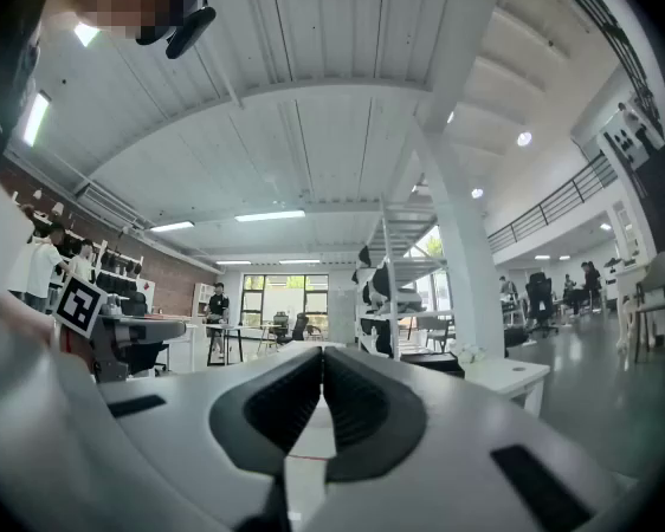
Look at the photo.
**Now determine: the point at <207, 176> or the point at <197, 154>, which is farther from the camera?**
The point at <207, 176>

**How far back from the point at <192, 142> is the point at <174, 182> along the optical axis?**
~0.58 m

**For this image, is the camera closer to the point at <236, 195> or not, when compared with the point at <387, 318>?**
No

**What is the depth value of the point at <272, 97>?**
~1.16 m

**Checking: how far is the point at <192, 142> from the point at <197, 154>?**
~0.20 m

